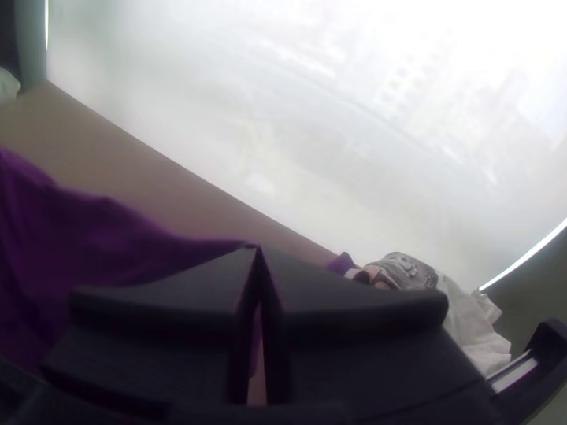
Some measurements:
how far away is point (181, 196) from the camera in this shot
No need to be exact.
Estimated at 500 millimeters.
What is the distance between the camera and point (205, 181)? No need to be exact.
Approximately 542 millimeters.
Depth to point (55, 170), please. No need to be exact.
It's about 409 millimeters away.
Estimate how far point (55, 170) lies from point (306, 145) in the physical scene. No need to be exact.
601 millimeters or so.
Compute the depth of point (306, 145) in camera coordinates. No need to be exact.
It's roughly 673 millimeters from the lens.
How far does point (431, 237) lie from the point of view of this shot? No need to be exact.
Its depth is about 731 millimeters.
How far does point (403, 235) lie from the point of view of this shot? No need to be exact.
The camera is 755 millimeters from point (403, 235).
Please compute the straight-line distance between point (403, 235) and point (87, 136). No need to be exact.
Close to 889 millimeters.
